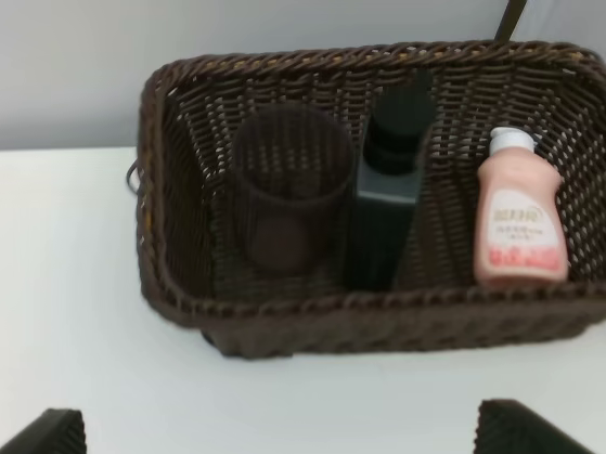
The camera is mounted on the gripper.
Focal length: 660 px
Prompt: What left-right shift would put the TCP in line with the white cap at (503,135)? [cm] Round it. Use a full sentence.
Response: With respect to the gripper tips, the lateral displacement of the white cap at (503,135) is 16 cm to the right.

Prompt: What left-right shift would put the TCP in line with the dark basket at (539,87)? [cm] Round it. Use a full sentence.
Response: With respect to the gripper tips, the lateral displacement of the dark basket at (539,87) is 18 cm to the right.

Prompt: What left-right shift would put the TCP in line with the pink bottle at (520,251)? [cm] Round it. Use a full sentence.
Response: With respect to the gripper tips, the lateral displacement of the pink bottle at (520,251) is 15 cm to the right.

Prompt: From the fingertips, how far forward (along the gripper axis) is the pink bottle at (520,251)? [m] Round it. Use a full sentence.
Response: The approach-axis offset between the TCP and the pink bottle at (520,251) is 0.27 m.

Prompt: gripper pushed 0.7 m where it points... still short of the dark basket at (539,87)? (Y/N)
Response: N

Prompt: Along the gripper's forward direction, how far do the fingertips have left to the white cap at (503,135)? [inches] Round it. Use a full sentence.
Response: Depth-wise, along the approach, the white cap at (503,135) lies in front of the fingers by 14 in.

